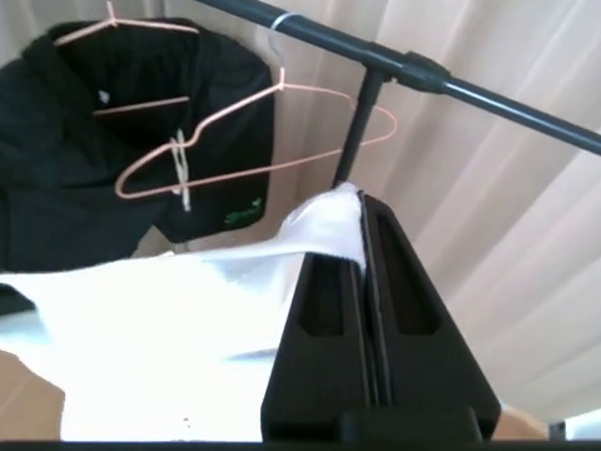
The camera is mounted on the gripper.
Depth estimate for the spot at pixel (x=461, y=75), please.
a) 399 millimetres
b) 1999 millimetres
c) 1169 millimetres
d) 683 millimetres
d
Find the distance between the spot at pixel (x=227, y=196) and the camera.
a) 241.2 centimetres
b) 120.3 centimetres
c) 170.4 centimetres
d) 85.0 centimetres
d
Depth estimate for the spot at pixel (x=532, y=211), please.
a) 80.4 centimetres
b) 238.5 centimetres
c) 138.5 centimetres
a
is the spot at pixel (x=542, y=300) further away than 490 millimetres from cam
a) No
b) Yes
b
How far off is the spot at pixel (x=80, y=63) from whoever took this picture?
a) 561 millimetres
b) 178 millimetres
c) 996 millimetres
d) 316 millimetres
a
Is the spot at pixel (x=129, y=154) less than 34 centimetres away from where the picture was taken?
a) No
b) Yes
a
